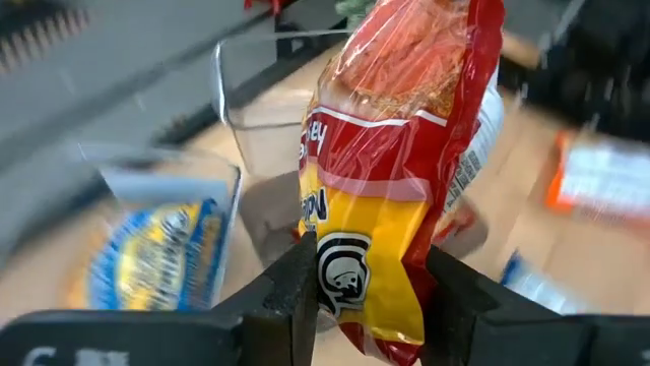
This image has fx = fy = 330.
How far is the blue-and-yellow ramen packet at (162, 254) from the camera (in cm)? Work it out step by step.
Actual size ≈ 10.0 cm
Edges: (93, 254), (221, 254)
Size in the image = 221 − 93 = 128 px
Depth = focal length × actual size ÷ size in the image = 330 × 10.0 ÷ 128 = 25.8 cm
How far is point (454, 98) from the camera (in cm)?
7.6
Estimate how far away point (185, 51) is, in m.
1.873
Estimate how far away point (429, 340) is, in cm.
7.8
